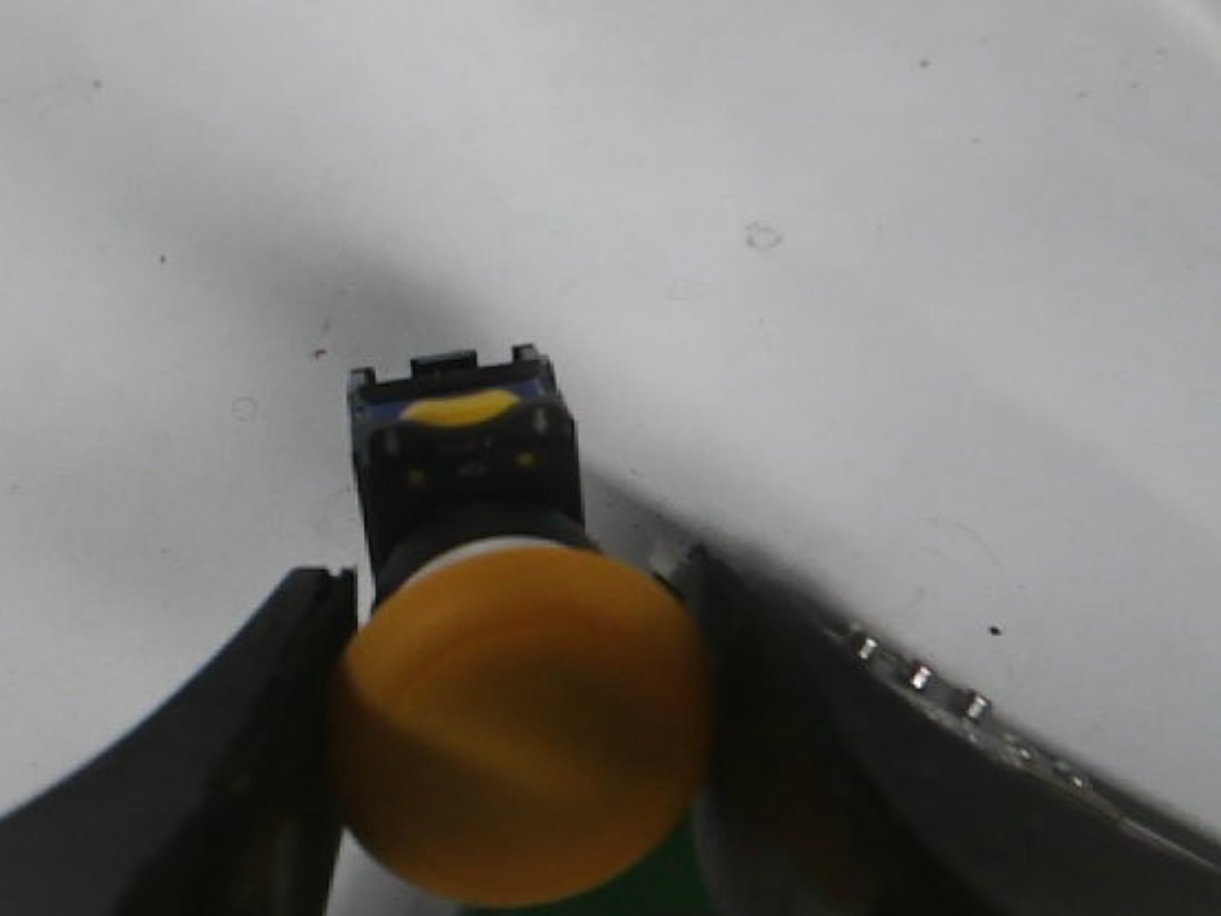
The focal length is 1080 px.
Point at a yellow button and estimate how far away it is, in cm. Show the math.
Location: (522, 696)
Endpoints: (332, 727), (709, 727)
Span in the image = 709 - 332 = 377 px
Actual span: about 3.5 cm
Distance = focal length * actual span / span in the image = 1080 * 3.5 / 377 = 10.0 cm
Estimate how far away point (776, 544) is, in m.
0.27
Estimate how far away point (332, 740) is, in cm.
10.1
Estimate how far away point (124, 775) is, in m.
0.08
